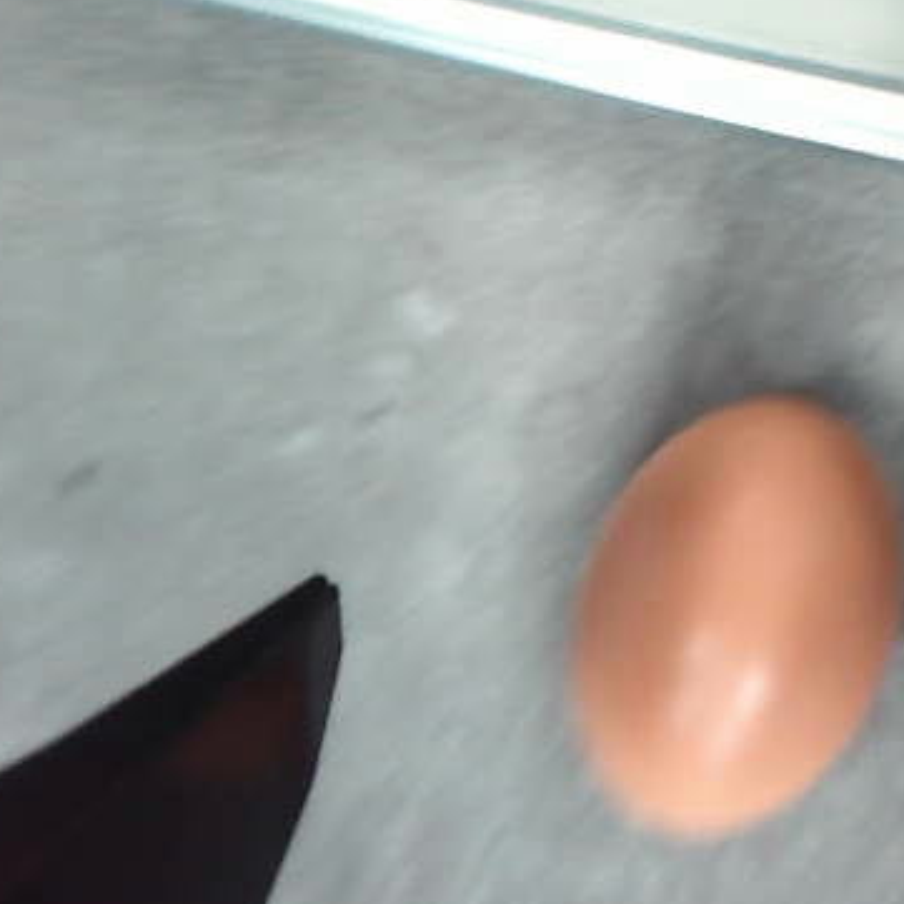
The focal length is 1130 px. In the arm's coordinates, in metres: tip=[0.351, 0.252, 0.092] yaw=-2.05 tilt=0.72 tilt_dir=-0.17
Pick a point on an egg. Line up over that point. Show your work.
Egg: pixel (739, 612)
Spot straight below the gripper: (681, 623)
Error right in the picture ≈ 0.008 m
Error up in the picture ≈ 0.001 m
Picture right, in the arm's axes = (cos(yaw), sin(yaw)) = (cos(-2.05), sin(-2.05)) = (-0.461, -0.887)
Picture up, in the arm's axes = (-sin(yaw), cos(yaw)) = (0.887, -0.461)
Move = error right * picture right + error up * picture up = 0.008 * (-0.461, -0.887) + 0.001 * (0.887, -0.461) = (-0.003, -0.008) m
New position = tip + move = (0.351, 0.252) + (-0.003, -0.008) = (0.348, 0.244) m
Distance to move = sqrt((-0.003)^2 + (-0.008)^2) = 0.009 m
Lined up to begin with (within 0.02 m)? 0.009 < 0.02, so yes
